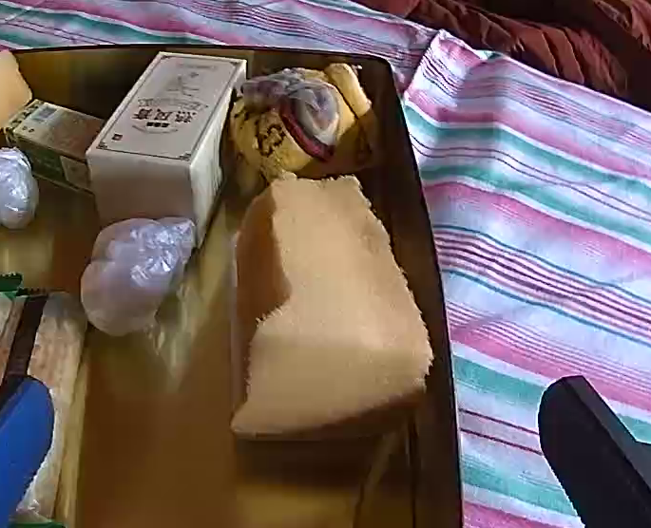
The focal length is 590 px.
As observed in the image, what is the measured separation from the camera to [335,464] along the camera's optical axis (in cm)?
20.8

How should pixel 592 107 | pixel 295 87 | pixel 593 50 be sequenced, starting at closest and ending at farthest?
pixel 295 87 < pixel 592 107 < pixel 593 50

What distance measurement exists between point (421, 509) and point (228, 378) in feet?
0.30

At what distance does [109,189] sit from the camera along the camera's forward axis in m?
0.25

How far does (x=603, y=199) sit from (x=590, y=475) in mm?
278

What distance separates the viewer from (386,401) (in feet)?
0.56

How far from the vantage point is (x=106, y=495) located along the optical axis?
19.1 cm

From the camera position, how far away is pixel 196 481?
199mm

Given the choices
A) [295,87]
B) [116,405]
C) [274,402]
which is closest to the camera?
[274,402]

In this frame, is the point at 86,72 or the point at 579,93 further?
the point at 579,93

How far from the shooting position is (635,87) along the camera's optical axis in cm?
48.1

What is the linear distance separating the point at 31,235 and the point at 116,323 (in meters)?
0.10

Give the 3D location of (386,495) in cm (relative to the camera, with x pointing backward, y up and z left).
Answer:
(-20.1, -8.5, -2.3)

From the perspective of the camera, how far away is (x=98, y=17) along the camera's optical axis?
0.43 metres

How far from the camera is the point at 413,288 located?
0.22 m

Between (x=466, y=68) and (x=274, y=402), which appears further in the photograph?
(x=466, y=68)

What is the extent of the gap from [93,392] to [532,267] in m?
0.21

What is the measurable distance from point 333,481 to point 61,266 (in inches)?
6.24

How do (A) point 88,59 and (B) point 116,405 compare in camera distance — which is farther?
(A) point 88,59

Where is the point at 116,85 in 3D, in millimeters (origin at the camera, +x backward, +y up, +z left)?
(-314, 103, 122)

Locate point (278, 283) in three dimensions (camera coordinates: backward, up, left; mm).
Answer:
(-169, -6, 13)

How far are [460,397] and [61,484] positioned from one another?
154 mm

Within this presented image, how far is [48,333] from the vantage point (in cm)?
20.1
